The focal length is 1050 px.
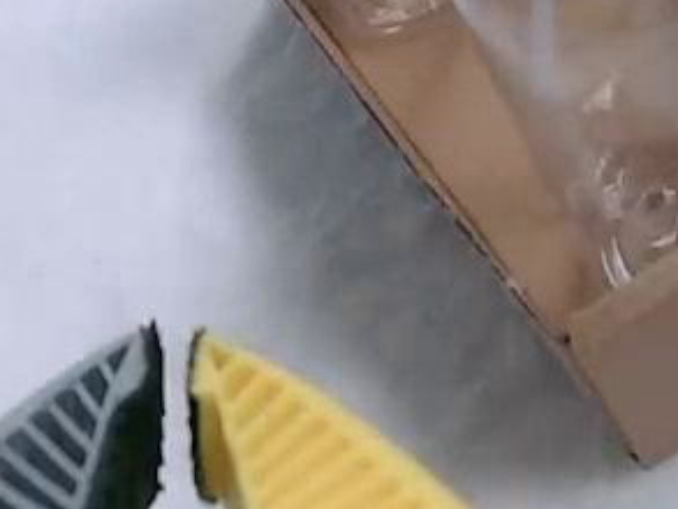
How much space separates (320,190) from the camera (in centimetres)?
20.4

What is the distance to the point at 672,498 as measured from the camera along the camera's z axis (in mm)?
163

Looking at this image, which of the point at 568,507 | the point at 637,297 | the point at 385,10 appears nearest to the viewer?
the point at 637,297

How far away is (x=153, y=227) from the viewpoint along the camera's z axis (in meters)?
0.215

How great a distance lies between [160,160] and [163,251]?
22mm

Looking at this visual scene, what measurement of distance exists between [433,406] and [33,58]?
13.5cm

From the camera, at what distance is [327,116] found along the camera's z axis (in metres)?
0.210

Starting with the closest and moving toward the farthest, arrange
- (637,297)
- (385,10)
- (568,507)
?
(637,297)
(568,507)
(385,10)

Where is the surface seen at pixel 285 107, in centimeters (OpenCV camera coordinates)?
(-1.1, -3.0, 21.5)

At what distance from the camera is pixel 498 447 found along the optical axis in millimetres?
174

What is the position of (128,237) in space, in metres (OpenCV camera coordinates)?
(-0.044, -0.003, 0.216)

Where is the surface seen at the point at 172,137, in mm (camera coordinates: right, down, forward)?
(-36, -25, 223)

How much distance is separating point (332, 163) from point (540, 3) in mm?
101

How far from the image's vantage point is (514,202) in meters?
0.188

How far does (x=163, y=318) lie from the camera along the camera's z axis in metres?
0.205

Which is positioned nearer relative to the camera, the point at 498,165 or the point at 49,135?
the point at 498,165

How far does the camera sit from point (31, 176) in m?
0.234

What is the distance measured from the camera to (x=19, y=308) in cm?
22.0

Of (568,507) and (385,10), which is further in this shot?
(385,10)

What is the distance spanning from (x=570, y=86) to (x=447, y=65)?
89mm

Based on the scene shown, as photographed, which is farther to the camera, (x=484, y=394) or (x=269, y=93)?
(x=269, y=93)

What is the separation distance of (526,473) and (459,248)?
40 mm
